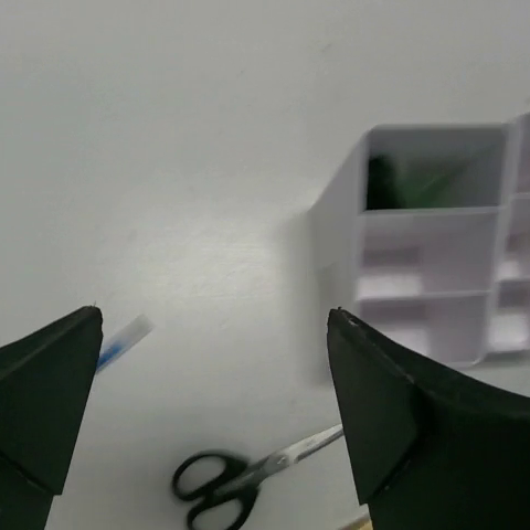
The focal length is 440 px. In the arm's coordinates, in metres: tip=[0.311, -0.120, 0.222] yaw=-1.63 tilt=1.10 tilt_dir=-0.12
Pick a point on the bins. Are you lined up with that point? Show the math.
Bins: at (427, 252)
Going straight down, the gripper lands at: (195, 344)
Error right in the picture ≈ 0.191 m
Error up in the picture ≈ 0.076 m
Picture right, in the arm's axes = (cos(yaw), sin(yaw)) = (cos(-1.63), sin(-1.63)) = (-0.059, -0.998)
Picture up, in the arm's axes = (-sin(yaw), cos(yaw)) = (0.998, -0.059)
Move = error right × picture right + error up × picture up = 0.191 × (-0.059, -0.998) + 0.076 × (0.998, -0.059) = (0.065, -0.195) m
Target = tip + move = (0.311, -0.120) + (0.065, -0.195) = (0.376, -0.315) m
Length of the move = √(0.065² + (-0.195)²) = 0.206 m
Lined up (within 0.02 m)? 0.206 ≥ 0.02, so no
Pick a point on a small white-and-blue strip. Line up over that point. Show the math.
Small white-and-blue strip: at (124, 340)
Going straight down, the gripper lands at: (195, 344)
Error right in the picture ≈ -0.058 m
Error up in the picture ≈ 0.004 m
Picture right, in the arm's axes = (cos(yaw), sin(yaw)) = (cos(-1.63), sin(-1.63)) = (-0.059, -0.998)
Picture up, in the arm's axes = (-sin(yaw), cos(yaw)) = (0.998, -0.059)
Move = error right × picture right + error up × picture up = -0.058 × (-0.059, -0.998) + 0.004 × (0.998, -0.059) = (0.007, 0.058) m
Target = tip + move = (0.311, -0.120) + (0.007, 0.058) = (0.318, -0.062) m
Length of the move = √(0.007² + 0.058²) = 0.058 m
Lined up before the move (within 0.02 m)? 0.058 ≥ 0.02, so no
